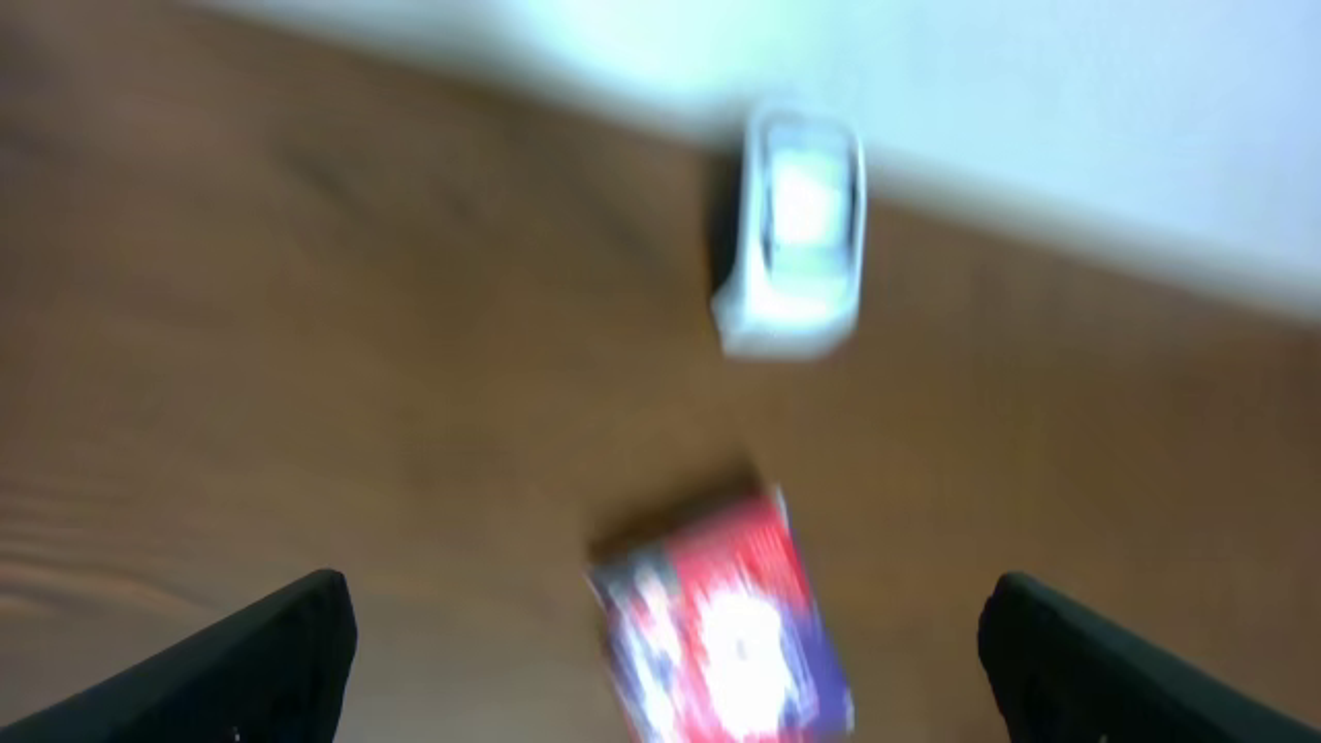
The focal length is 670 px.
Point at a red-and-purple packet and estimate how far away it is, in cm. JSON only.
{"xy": [727, 663], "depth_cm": 36.9}
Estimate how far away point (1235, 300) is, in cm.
79.4
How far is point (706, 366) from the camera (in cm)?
49.0
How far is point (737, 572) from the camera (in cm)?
39.6
